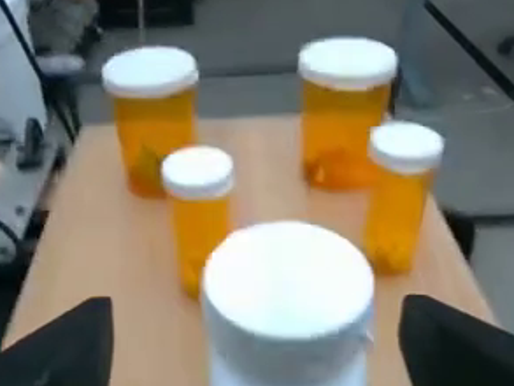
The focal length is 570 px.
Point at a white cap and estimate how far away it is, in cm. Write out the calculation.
Pixel: (344, 62)
Opposite edges: (299, 64), (397, 64)
Apparent span = 397 − 299 = 98 px
True span ≈ 4.3 cm
Depth = focal length × true span ÷ apparent span = 570 × 4.3 ÷ 98 = 25.0 cm
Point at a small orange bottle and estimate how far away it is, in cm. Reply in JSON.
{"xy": [406, 144], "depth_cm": 21.2}
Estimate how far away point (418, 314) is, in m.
0.098
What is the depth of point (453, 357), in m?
0.087
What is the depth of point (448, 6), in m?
3.255
